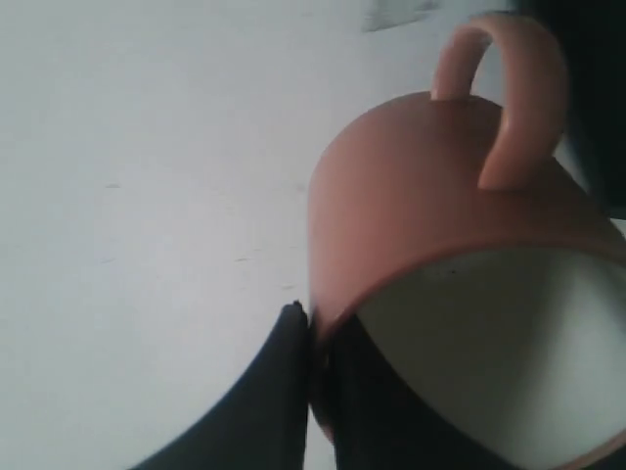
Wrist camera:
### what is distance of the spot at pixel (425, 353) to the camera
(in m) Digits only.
0.148

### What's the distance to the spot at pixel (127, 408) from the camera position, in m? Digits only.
0.352

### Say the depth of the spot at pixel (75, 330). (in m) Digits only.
0.351

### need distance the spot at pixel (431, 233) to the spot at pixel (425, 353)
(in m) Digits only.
0.070

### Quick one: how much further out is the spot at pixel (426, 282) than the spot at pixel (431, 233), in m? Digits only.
0.061

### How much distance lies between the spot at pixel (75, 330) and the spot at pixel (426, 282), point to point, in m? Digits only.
0.293

